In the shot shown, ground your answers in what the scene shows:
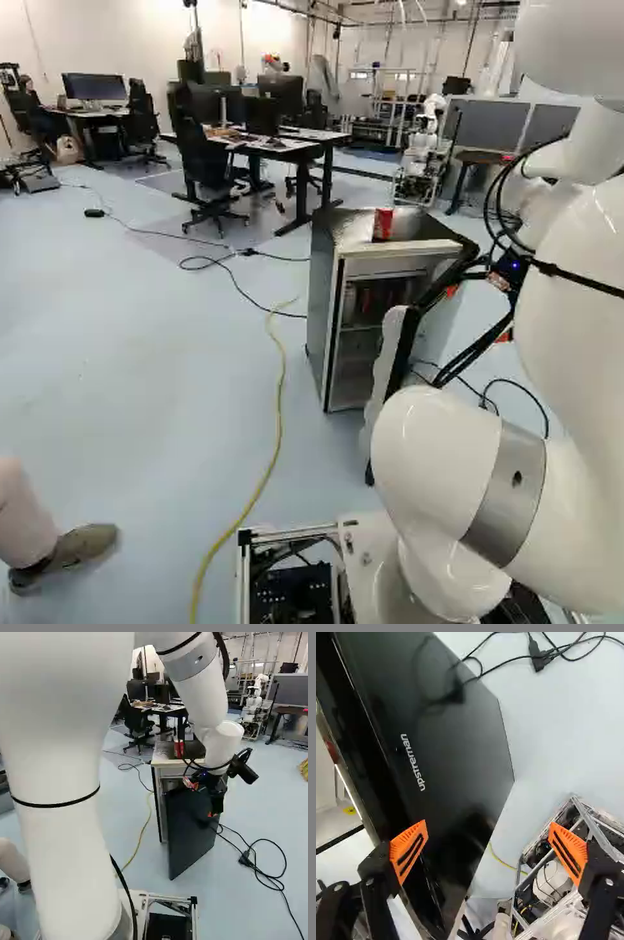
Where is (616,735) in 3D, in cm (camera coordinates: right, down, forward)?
(69.4, -24.1, 65.2)

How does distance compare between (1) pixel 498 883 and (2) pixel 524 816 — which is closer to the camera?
(2) pixel 524 816

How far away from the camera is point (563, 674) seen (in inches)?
26.70

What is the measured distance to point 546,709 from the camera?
29.03 inches

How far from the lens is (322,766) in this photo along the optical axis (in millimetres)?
359

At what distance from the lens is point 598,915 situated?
7.3 centimetres

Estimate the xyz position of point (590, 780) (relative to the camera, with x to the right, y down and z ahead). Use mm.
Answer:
(631, -30, 737)

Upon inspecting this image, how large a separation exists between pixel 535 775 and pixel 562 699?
1.279 feet

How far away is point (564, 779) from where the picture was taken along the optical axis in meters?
0.786

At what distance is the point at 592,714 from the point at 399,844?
91.9 centimetres

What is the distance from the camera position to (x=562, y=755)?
760mm

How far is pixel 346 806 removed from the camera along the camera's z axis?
0.432 metres

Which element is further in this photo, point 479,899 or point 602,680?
point 479,899

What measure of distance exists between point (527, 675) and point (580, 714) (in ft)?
1.051

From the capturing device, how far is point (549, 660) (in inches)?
26.80

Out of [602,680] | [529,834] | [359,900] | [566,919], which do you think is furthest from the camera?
[529,834]

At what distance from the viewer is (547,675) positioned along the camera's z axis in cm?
70.4

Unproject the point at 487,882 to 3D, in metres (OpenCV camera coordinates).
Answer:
(0.139, 0.786, 1.207)

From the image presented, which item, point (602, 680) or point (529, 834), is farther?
point (529, 834)

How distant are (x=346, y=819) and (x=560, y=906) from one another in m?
0.618

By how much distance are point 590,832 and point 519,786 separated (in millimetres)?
482

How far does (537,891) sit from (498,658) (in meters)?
1.059

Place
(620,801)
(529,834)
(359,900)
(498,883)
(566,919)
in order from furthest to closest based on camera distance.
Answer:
(498,883), (529,834), (620,801), (566,919), (359,900)
